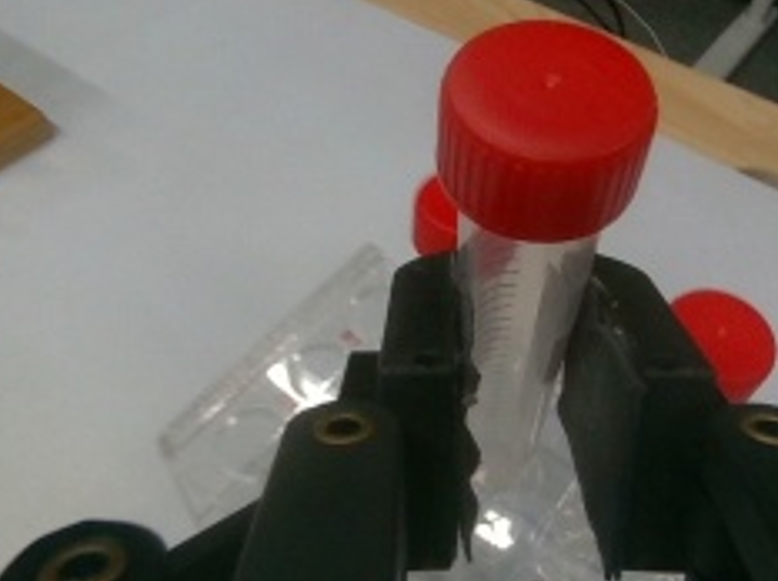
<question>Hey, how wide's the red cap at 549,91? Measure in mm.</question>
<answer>16</answer>
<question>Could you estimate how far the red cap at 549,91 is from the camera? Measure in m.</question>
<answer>0.056</answer>
